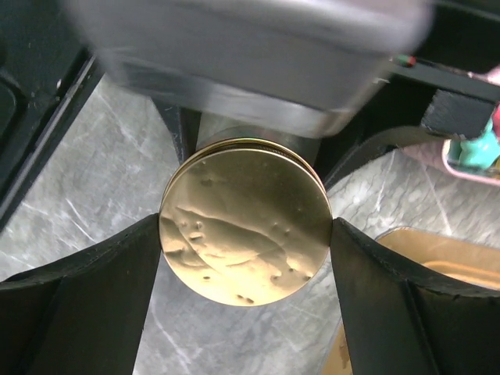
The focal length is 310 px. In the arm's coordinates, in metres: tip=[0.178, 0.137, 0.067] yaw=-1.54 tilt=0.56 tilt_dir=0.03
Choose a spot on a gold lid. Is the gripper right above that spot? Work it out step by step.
Gold lid: at (245, 214)
Where the gripper would land: (245, 223)
Offset right in the image ≈ 0.000 m
Offset up in the image ≈ 0.009 m
Image right, in the arm's axes = (cos(yaw), sin(yaw)) = (cos(-1.54), sin(-1.54)) = (0.031, -1.000)
Image up, in the arm's axes = (-sin(yaw), cos(yaw)) = (1.000, 0.031)
Move = offset right * image right + offset up * image up = 0.000 * (0.031, -1.000) + 0.009 * (1.000, 0.031) = (0.009, 0.000) m
Goal = tip + move = (0.178, 0.137) + (0.009, 0.000) = (0.187, 0.137) m
Distance to move = sqrt(0.009^2 + 0.000^2) = 0.009 m
Lined up (within 0.02 m)? 0.009 < 0.02, so yes
